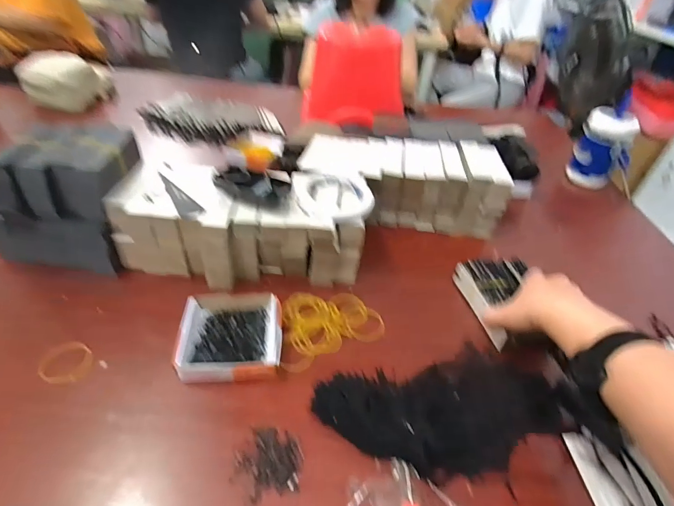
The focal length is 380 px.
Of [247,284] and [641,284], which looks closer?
[247,284]

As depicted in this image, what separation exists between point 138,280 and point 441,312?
1.400 feet

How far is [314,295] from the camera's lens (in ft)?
1.752

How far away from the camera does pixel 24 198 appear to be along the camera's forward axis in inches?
18.73

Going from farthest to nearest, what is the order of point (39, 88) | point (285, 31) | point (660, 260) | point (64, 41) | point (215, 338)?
point (285, 31) → point (64, 41) → point (39, 88) → point (660, 260) → point (215, 338)

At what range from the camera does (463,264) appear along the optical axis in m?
0.559

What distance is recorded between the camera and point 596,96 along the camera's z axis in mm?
1532

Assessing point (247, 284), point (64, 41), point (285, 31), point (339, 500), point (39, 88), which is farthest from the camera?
point (285, 31)

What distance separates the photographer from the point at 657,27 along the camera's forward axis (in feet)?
6.769

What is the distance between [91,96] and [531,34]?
6.908 feet

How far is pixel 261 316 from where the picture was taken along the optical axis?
482mm

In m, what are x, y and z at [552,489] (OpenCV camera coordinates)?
(0.208, 0.228, 0.364)

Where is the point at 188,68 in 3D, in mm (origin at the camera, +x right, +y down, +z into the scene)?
(-699, -867, 1773)

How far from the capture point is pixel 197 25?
1.689 meters

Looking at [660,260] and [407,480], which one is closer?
[407,480]

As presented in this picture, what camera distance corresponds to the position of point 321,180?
1.806 feet

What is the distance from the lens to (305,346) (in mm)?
465

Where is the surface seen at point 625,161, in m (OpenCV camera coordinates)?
(0.610, -0.193, 0.796)

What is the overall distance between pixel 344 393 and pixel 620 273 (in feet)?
2.325

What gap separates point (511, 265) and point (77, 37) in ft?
5.396

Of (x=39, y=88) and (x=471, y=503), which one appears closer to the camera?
(x=471, y=503)

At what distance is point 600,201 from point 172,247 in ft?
2.984

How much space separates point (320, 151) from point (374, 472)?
47.9 centimetres
